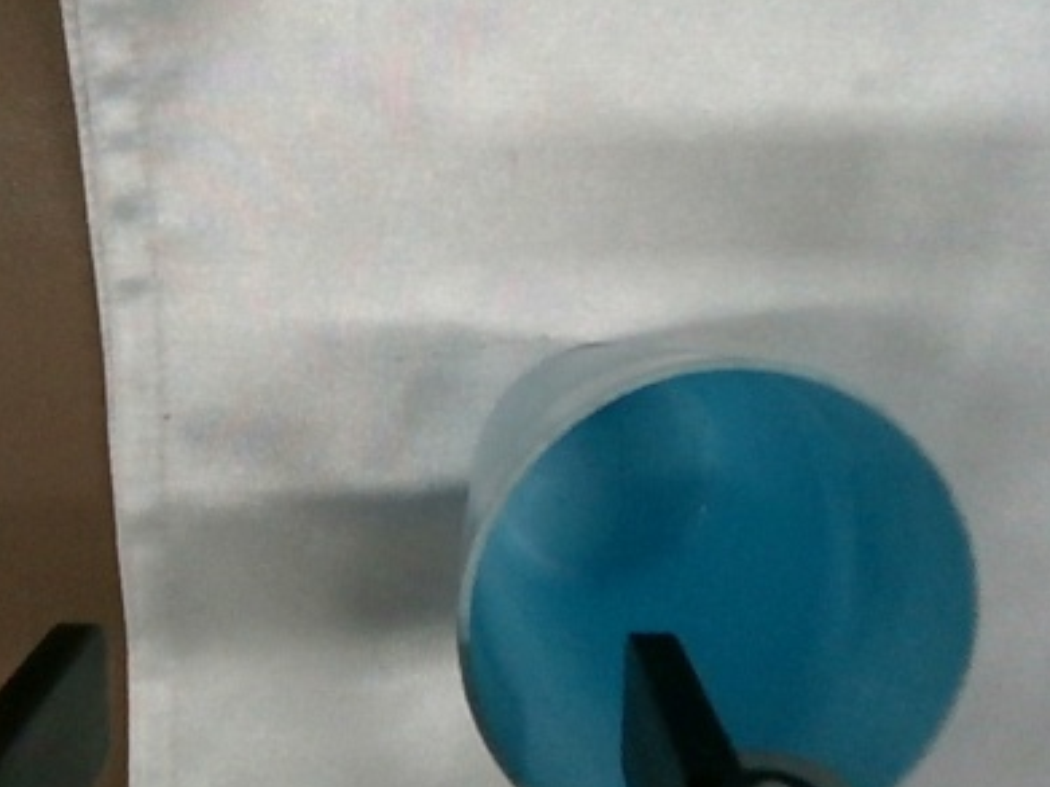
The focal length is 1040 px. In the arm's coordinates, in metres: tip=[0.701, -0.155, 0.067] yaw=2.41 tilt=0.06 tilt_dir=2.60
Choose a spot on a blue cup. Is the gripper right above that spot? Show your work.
Blue cup: at (734, 508)
Spot straight below the gripper: (366, 558)
Error right in the picture: about 0.077 m
Error up in the picture: about 0.013 m
Picture right, in the arm's axes = (cos(yaw), sin(yaw)) = (cos(2.41), sin(2.41)) = (-0.744, 0.668)
Picture up, in the arm's axes = (-sin(yaw), cos(yaw)) = (-0.668, -0.744)
Move = error right * picture right + error up * picture up = 0.077 * (-0.744, 0.668) + 0.013 * (-0.668, -0.744) = (-0.066, 0.042) m
Target = tip + move = (0.701, -0.155) + (-0.066, 0.042) = (0.635, -0.113) m
Length of the move = sqrt((-0.066)^2 + 0.042^2) = 0.078 m
Lined up (within 0.02 m)? 0.078 >= 0.02, so no
